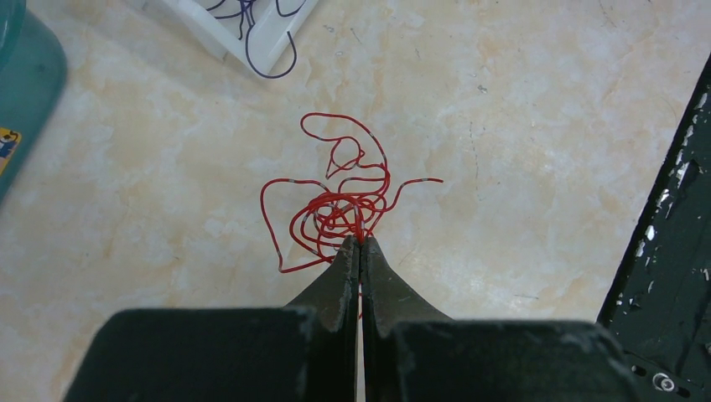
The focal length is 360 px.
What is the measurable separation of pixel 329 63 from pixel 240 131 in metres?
0.098

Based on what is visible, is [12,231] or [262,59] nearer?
[262,59]

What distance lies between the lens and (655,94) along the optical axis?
1.019 feet

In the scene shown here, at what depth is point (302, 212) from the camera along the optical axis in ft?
0.984

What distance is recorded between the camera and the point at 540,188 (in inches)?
11.99

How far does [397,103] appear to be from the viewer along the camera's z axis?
1.028 feet

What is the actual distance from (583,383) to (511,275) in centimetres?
29.2

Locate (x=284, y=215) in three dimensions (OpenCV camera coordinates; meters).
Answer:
(-0.065, 0.012, 0.305)

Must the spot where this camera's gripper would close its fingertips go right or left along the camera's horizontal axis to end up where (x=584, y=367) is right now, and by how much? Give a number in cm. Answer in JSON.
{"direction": "right", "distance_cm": 1.9}

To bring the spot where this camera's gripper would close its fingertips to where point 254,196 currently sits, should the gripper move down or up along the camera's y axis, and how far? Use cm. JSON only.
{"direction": "up", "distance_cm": 2.3}

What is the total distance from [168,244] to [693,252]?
436mm

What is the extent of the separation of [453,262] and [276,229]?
15.0 cm

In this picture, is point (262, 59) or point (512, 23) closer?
point (262, 59)

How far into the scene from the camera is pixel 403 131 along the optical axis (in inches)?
12.24

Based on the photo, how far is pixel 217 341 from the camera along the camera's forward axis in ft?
0.104

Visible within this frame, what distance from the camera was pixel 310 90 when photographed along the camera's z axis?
1.035 feet

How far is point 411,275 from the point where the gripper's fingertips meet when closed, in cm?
16.1

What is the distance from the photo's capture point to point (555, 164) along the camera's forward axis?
30.6 cm

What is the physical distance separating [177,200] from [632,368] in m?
0.392

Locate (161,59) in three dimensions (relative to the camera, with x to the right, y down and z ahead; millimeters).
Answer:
(-179, -126, 320)

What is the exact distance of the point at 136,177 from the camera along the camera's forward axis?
0.310 metres

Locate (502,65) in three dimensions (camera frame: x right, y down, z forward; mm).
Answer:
(124, -119, 315)

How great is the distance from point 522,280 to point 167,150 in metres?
0.321

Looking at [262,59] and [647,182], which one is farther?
[647,182]

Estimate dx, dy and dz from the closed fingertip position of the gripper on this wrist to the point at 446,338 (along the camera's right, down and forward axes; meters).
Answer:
(0.008, -0.007, -0.117)
